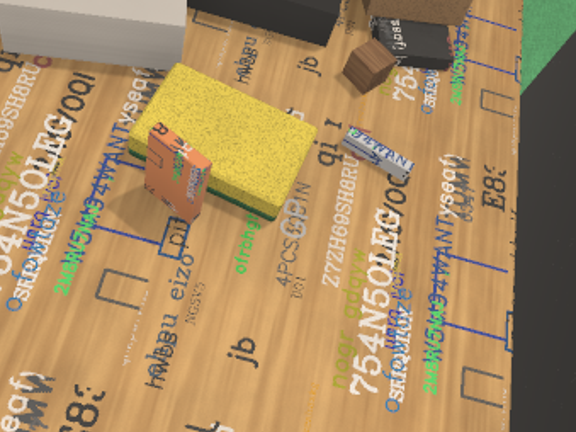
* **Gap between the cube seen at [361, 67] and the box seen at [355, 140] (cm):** 4
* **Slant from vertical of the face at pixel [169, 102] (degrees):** 90
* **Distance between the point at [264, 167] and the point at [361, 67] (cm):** 12
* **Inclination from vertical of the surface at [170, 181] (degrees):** 0
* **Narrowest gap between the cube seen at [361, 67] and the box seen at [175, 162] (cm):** 17
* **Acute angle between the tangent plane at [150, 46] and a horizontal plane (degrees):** 90
